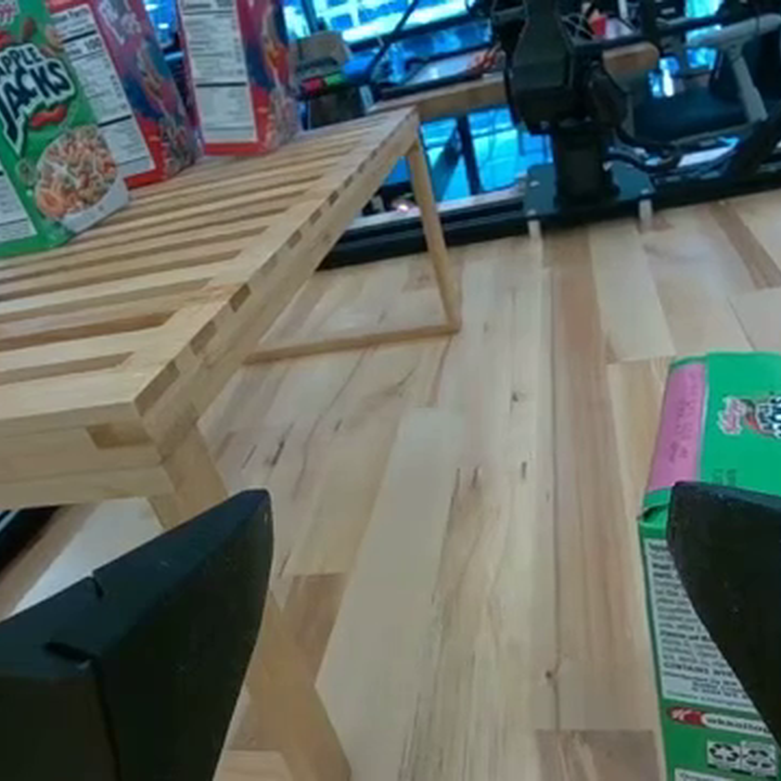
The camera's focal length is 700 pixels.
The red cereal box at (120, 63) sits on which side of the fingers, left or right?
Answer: Left.
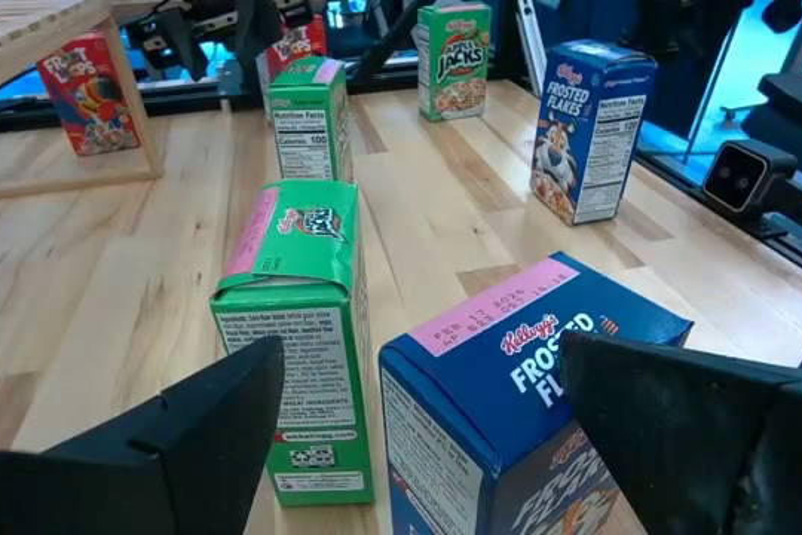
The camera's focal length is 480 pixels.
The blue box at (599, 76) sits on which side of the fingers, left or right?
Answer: Right.
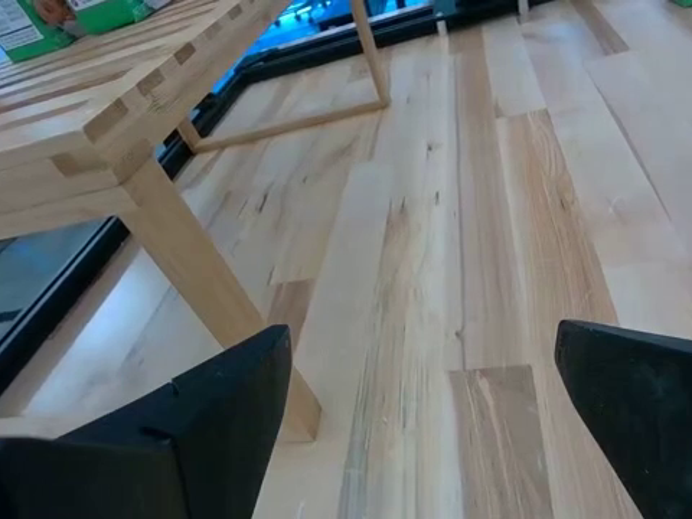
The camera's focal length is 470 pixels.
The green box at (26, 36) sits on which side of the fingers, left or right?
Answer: Left.
